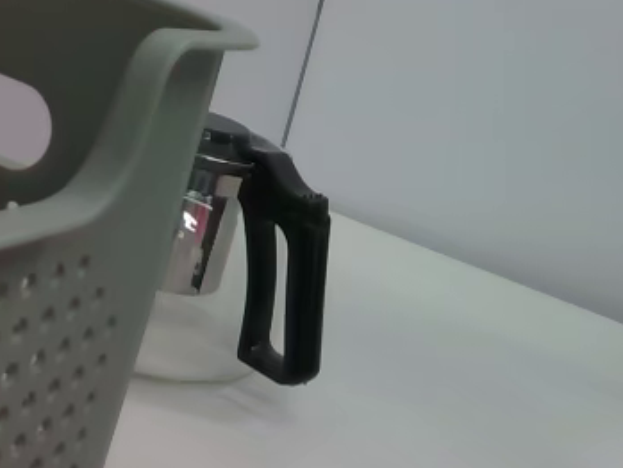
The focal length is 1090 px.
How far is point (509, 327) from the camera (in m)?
0.758
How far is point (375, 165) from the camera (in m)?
0.917
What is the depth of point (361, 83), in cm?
90.6
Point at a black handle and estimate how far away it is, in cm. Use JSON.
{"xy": [277, 197], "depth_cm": 49.4}
